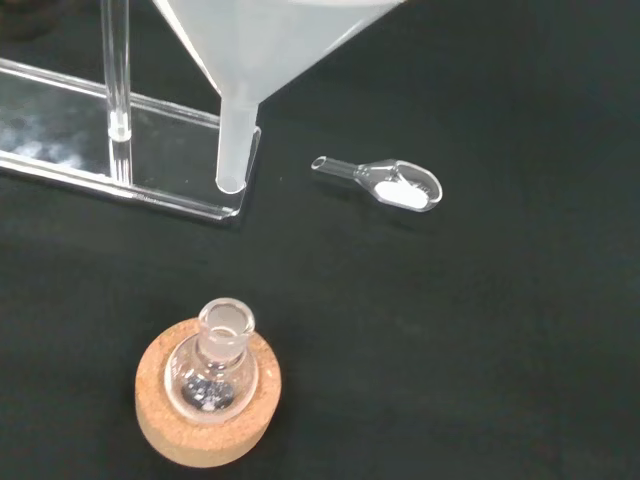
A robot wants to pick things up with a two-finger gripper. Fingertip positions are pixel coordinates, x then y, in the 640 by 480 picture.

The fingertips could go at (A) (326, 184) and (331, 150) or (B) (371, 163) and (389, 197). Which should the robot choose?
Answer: B

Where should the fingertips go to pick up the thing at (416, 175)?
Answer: [[377, 204], [384, 156]]

